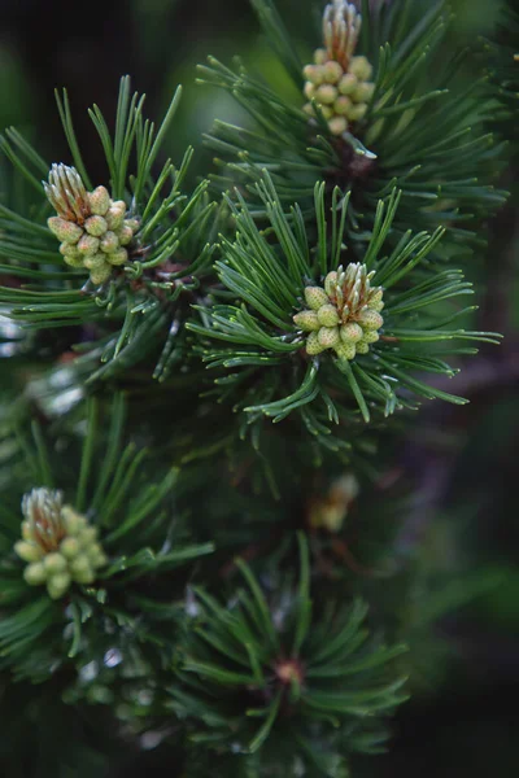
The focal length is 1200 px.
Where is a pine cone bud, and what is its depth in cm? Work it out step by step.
Position in the image: (57, 543)
Endpoints: (34, 489), (72, 582)
Span in the image = sqrt((72 - 34)**2 + (582 - 489)**2) = 100 px
Actual span ~ 3.1 cm
Distance = focal length * actual span / span in the image = 1200 * 3.1 / 100 = 37.2 cm
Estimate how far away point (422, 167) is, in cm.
37.6
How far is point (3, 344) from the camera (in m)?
0.413
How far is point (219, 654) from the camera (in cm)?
39.0
